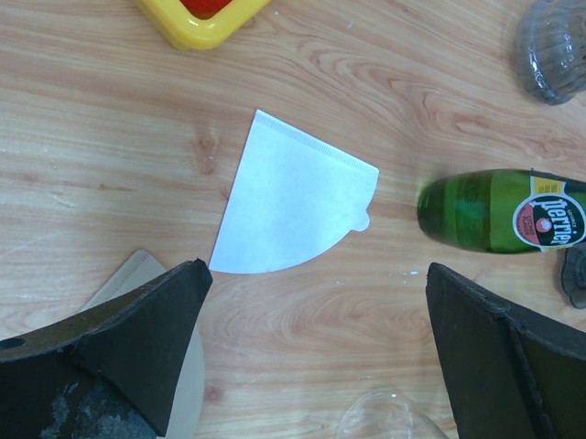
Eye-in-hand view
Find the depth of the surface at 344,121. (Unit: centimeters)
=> 32.0 cm
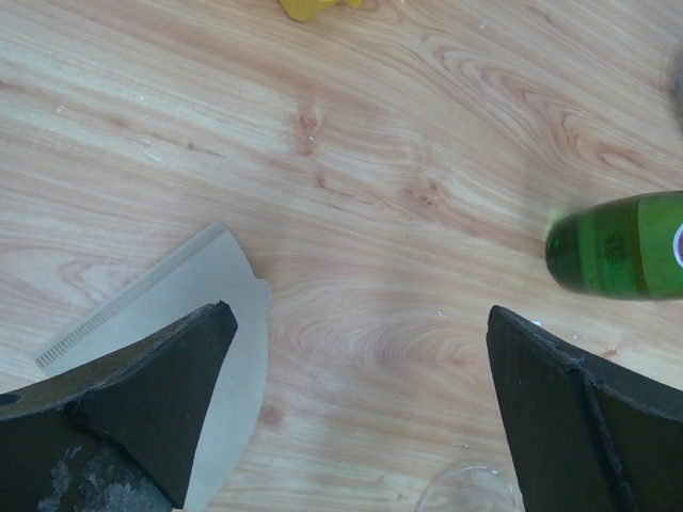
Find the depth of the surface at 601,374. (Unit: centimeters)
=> 8.8 cm
